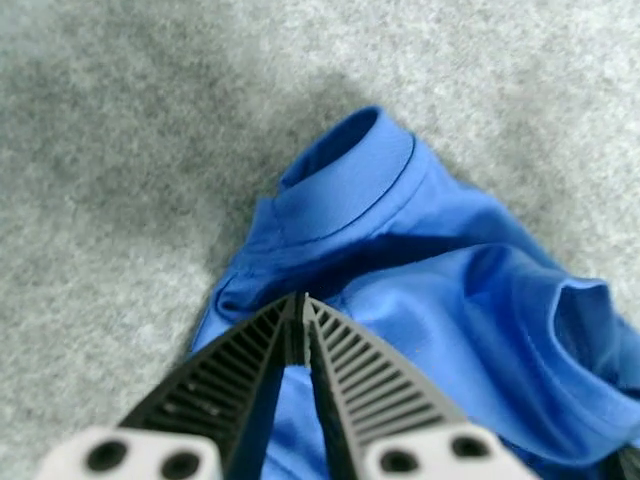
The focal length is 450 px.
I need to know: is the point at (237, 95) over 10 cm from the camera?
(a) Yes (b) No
a
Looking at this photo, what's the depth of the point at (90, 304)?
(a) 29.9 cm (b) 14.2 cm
b
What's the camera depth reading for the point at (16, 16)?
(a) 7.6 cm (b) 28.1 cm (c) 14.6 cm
c
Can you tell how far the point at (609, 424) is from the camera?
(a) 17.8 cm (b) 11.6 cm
a
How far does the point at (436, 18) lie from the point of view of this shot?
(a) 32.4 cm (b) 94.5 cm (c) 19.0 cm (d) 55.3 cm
c
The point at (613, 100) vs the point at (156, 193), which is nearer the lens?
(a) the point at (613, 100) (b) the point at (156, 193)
b
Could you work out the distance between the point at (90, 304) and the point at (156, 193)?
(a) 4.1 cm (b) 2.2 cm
a
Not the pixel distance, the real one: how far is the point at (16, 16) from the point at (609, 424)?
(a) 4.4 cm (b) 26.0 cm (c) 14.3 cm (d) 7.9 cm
b
